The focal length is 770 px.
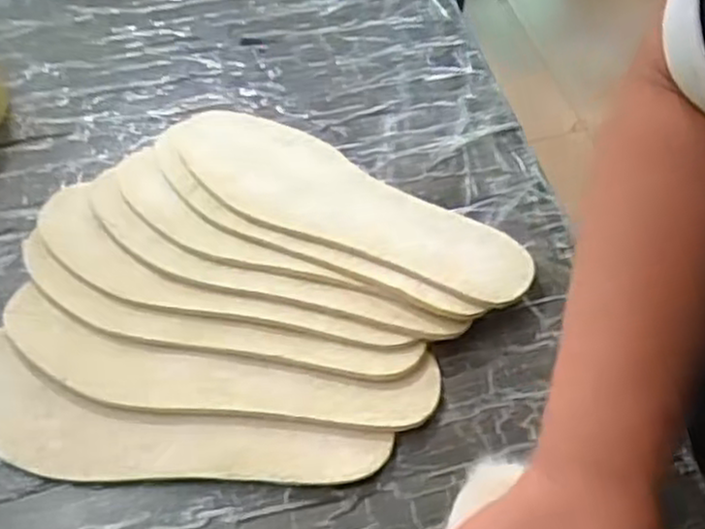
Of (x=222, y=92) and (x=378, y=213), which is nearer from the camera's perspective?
(x=378, y=213)

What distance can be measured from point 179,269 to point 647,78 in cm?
29.6

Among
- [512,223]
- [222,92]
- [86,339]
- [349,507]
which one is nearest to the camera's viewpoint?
[349,507]

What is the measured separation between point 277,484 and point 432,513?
88 mm

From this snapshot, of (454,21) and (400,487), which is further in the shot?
(454,21)

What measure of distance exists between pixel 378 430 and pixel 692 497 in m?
0.178

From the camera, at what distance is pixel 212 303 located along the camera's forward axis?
0.479 m

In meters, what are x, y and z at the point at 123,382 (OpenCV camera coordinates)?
(-0.134, 0.070, 0.458)

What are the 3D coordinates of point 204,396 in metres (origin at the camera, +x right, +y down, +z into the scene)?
(-0.087, 0.077, 0.452)

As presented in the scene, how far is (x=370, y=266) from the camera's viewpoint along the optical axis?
18.85 inches

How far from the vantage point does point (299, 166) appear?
54.6 cm

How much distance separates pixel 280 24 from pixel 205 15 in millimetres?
64

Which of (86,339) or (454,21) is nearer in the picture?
(86,339)

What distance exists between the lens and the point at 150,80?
62.4 cm

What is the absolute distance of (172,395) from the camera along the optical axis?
17.82 inches

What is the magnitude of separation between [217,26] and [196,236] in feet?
0.762

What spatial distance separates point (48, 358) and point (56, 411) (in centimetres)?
3.4

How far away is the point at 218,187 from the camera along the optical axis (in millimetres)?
525

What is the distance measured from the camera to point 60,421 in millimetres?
451

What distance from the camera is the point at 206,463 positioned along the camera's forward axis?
0.433 meters

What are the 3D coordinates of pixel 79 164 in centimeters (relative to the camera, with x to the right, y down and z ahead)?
(-19.9, -7.3, 57.4)

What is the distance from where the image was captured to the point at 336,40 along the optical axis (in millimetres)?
637

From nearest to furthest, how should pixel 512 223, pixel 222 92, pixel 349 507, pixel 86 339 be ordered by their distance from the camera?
pixel 349 507 → pixel 86 339 → pixel 512 223 → pixel 222 92
